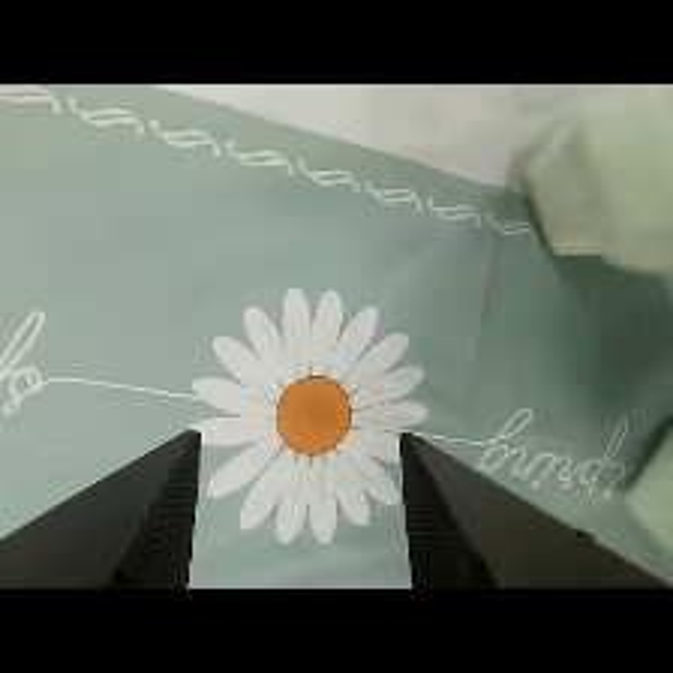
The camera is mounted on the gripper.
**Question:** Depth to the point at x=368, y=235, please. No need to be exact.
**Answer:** Around 35 cm.

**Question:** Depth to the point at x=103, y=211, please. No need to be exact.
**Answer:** Around 31 cm.

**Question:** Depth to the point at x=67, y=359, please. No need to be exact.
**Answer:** Around 30 cm.

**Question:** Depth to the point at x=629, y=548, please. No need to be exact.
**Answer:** Around 41 cm.

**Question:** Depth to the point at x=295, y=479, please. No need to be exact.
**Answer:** Around 34 cm.

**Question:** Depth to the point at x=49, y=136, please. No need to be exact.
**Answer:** Around 30 cm.

